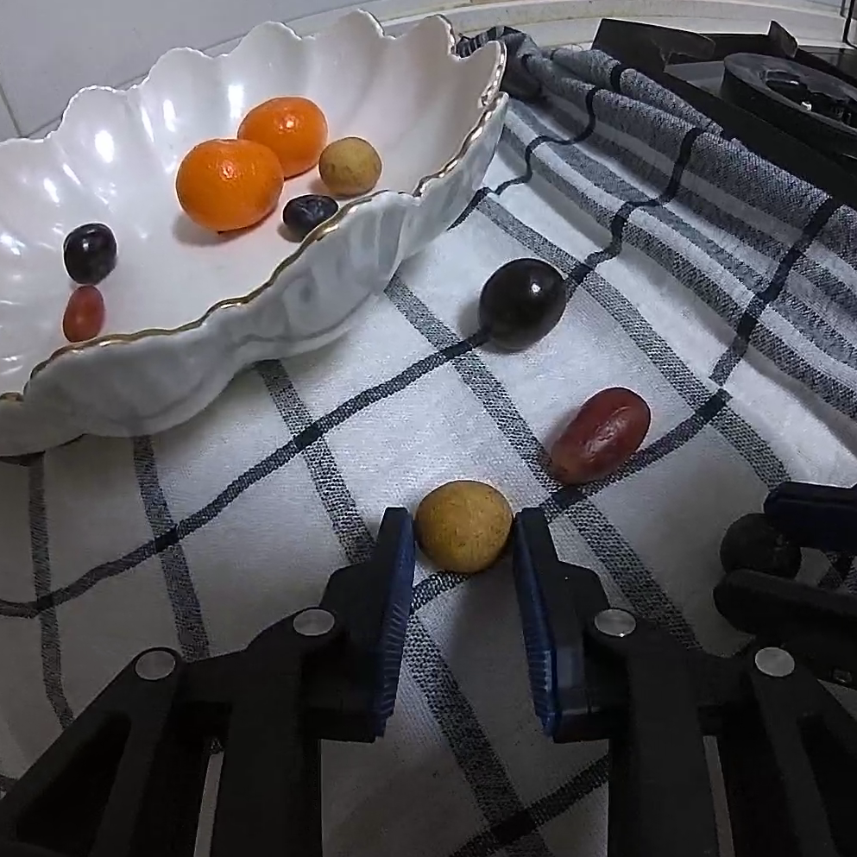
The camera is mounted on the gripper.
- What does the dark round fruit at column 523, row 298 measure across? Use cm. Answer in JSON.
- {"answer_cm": 2.9}
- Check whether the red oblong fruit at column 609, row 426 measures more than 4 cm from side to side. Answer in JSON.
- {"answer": false}
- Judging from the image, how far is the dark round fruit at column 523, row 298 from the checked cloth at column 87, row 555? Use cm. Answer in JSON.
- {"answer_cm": 15.9}
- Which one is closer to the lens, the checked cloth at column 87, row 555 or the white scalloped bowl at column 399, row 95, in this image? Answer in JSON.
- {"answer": "checked cloth"}
